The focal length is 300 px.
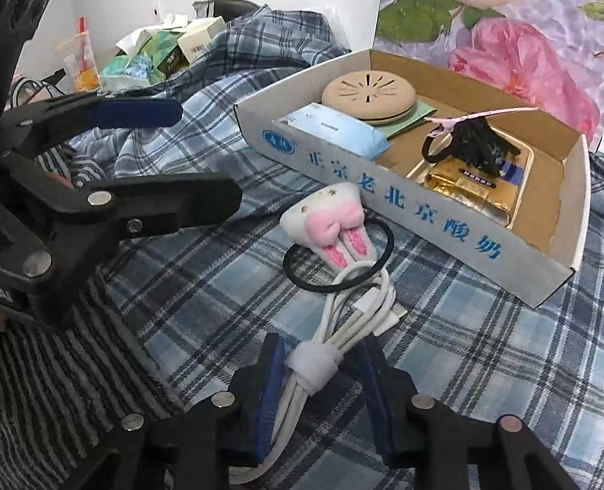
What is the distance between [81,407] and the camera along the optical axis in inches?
3.90

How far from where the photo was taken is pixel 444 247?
0.151 m

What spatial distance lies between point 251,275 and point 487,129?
6.57 inches

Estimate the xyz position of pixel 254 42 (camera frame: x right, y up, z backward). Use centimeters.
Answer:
(-6.5, 26.4, -32.6)

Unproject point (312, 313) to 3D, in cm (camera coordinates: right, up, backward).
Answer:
(0.5, -3.2, -14.1)

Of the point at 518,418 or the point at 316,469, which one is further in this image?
the point at 316,469

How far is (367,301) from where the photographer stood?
0.131 metres

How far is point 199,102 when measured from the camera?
0.940 ft

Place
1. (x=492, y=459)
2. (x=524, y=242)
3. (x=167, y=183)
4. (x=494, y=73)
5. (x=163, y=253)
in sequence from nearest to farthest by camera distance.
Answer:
1. (x=492, y=459)
2. (x=167, y=183)
3. (x=524, y=242)
4. (x=163, y=253)
5. (x=494, y=73)

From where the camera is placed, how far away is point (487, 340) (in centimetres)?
11.9

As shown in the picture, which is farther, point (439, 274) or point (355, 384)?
point (439, 274)

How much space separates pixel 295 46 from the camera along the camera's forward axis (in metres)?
0.329

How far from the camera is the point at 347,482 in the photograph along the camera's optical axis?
0.292 feet

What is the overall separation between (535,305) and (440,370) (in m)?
0.068

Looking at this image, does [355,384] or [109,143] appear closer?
[355,384]

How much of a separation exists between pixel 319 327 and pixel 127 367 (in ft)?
0.311

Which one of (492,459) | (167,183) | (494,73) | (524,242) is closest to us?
(492,459)

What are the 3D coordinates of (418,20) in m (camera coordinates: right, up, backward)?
(0.130, 0.268, -0.264)

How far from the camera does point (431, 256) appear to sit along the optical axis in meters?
0.155

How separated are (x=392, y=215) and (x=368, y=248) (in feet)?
0.101

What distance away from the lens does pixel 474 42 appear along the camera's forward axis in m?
0.231

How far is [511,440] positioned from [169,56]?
0.529m

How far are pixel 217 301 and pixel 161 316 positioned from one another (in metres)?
0.033
